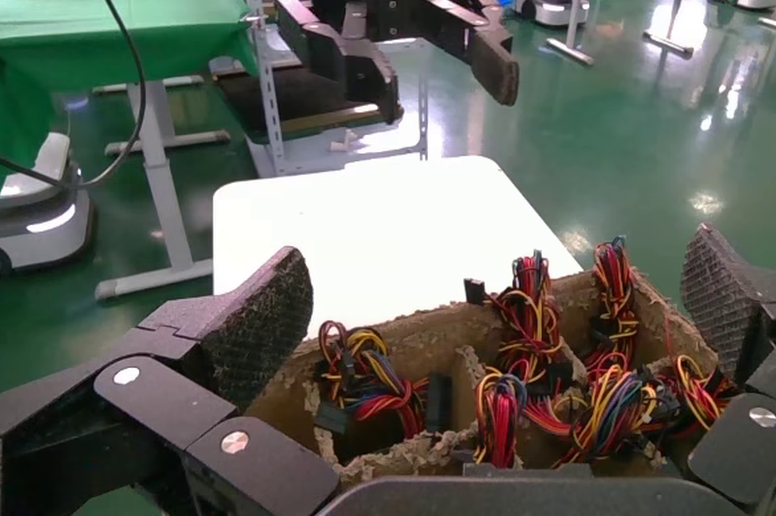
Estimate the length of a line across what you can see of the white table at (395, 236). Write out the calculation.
True size: about 52.9 cm
Opposite edges: (215, 267), (536, 213)
Size in pixels = sqrt((536 - 215)^2 + (267 - 213)^2) = 326 px
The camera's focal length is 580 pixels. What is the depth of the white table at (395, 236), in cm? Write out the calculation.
Distance = focal length * true size / size in pixels = 580 * 52.9 / 326 = 94.1 cm
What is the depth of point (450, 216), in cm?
99.2
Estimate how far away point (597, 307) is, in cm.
52.2
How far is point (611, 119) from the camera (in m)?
2.793
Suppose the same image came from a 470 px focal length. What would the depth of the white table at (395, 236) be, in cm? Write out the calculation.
Distance = focal length * true size / size in pixels = 470 * 52.9 / 326 = 76.3 cm
